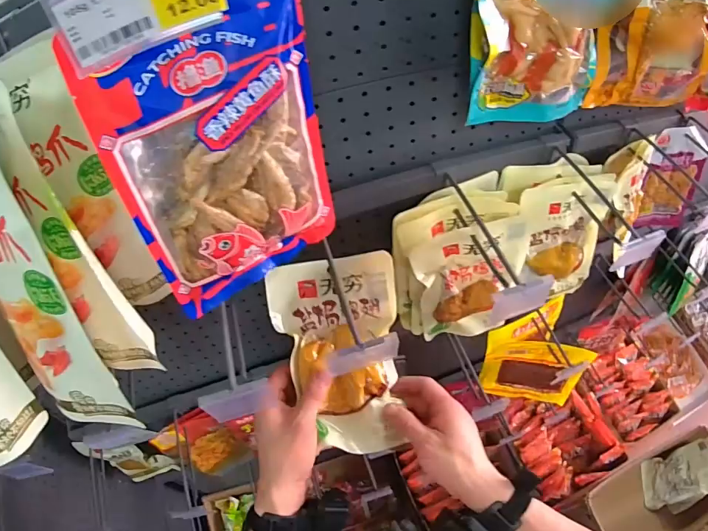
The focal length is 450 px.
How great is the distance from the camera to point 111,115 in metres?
0.24

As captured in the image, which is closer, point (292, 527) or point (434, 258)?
point (292, 527)

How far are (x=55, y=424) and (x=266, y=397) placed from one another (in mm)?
550

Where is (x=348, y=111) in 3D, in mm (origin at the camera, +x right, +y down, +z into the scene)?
(-8, -154, 435)

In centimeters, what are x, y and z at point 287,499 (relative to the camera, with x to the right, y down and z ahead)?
(-6.6, 21.1, 37.1)

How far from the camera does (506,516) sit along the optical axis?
0.34 metres

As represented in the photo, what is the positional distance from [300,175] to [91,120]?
6.64 inches

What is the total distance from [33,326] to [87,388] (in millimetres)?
64

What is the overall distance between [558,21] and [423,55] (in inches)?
5.31

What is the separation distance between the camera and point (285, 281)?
1.463 feet

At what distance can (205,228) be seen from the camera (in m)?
0.32

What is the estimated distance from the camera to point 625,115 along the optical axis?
1.736 feet

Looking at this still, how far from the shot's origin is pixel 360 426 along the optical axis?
1.367 ft

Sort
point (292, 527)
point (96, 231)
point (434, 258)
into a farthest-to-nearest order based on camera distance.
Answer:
point (434, 258) > point (292, 527) > point (96, 231)

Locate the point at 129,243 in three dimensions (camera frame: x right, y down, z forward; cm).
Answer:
(-18.5, -1.9, 33.8)

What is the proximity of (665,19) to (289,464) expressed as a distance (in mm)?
580

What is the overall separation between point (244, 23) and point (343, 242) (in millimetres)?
334

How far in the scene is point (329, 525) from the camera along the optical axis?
1.277ft

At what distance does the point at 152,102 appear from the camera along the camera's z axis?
0.25m

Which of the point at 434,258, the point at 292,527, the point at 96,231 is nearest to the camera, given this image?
the point at 96,231

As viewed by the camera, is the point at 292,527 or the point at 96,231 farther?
the point at 292,527

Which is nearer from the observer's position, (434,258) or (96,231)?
(96,231)

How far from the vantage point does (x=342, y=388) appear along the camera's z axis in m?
0.42
